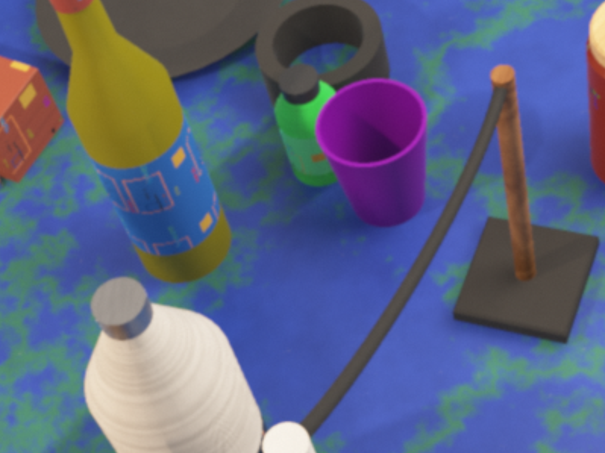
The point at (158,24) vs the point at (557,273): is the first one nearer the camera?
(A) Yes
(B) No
B
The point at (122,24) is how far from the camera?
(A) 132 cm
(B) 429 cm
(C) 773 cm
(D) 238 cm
A
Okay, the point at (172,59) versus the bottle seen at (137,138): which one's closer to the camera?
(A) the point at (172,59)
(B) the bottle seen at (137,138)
B
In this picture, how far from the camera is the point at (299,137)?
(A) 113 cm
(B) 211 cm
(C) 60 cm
A
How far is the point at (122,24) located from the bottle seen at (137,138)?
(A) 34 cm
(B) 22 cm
A
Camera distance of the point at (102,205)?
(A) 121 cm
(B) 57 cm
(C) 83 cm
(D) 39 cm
A
